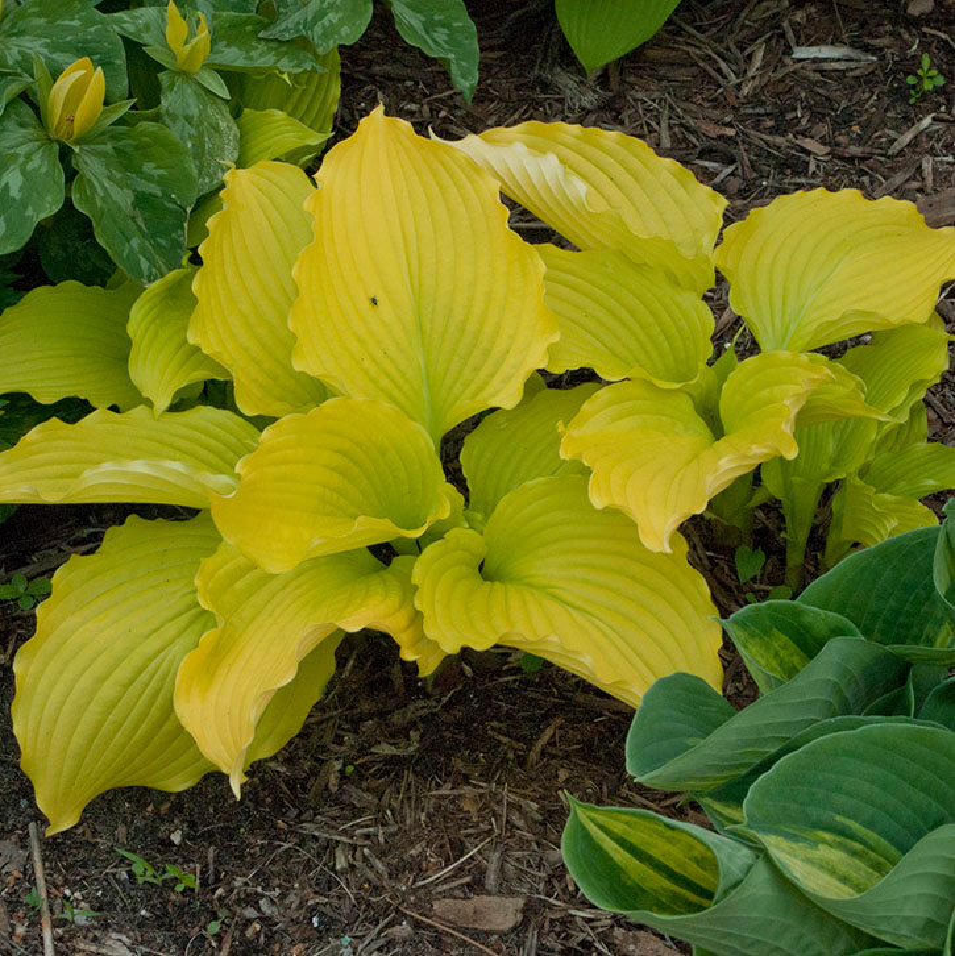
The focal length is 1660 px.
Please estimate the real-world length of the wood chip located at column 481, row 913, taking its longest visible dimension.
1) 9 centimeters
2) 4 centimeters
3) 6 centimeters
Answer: 3
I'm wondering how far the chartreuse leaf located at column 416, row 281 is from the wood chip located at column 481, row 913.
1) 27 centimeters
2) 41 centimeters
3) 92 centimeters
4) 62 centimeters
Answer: 2
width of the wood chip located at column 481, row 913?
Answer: 2 centimeters.
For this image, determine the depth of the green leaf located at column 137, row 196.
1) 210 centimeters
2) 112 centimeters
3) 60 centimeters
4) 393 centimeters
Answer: 2
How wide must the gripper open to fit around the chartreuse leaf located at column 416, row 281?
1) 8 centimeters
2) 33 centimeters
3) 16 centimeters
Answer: 3
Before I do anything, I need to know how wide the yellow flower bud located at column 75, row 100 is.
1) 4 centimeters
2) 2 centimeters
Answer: 1
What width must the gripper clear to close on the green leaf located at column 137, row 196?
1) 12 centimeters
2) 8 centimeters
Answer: 2
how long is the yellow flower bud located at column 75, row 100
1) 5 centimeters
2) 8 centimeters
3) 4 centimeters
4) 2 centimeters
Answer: 1
